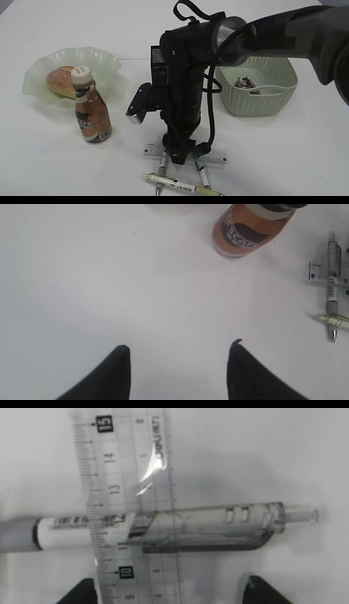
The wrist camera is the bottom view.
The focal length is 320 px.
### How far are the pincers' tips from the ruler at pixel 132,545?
around 2.2 centimetres

